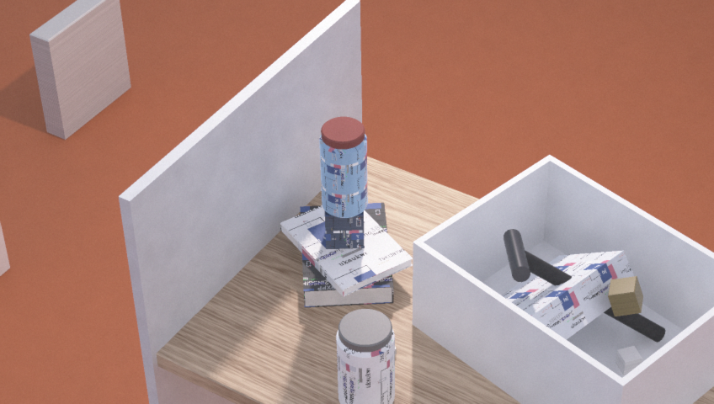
The jar at (365,358) lies at a distance from the hammer at (559,277) of about 0.3 m.
The camera's distance to point (315,265) comes out to 2.5 m.
The hammer at (559,277) has a depth from the camera of 2.3 m.
The depth of the jar at (365,358) is 2.2 m.
Point (595,320) sits 2.4 m from the camera.
The book at (346,262) lies at roughly 2.4 m from the camera.
